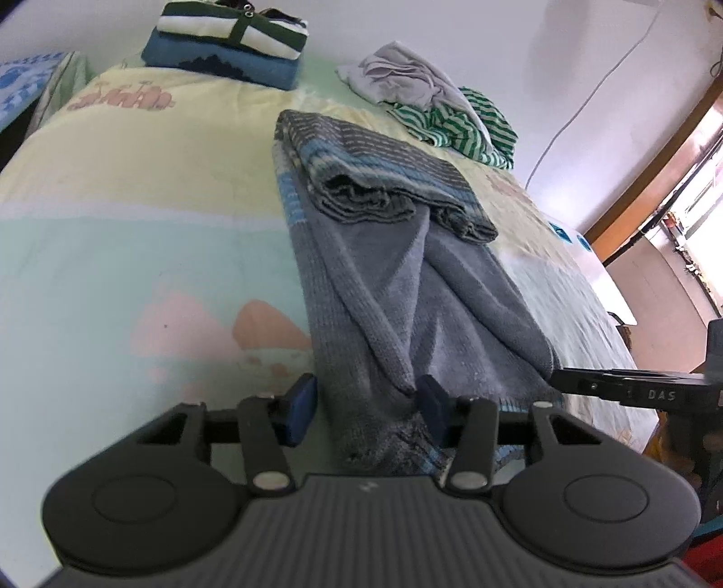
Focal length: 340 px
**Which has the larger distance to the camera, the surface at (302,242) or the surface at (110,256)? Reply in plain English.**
the surface at (302,242)

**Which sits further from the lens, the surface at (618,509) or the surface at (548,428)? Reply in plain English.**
The surface at (548,428) is more distant.

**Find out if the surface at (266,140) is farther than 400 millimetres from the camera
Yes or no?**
No

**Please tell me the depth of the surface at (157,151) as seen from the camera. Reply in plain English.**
About 219 millimetres.

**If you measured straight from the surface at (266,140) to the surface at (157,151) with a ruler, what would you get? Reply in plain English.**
Somewhere around 115 millimetres.

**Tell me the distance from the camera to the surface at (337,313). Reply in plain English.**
Around 186 millimetres.

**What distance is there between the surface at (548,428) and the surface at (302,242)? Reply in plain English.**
I get 183 millimetres.

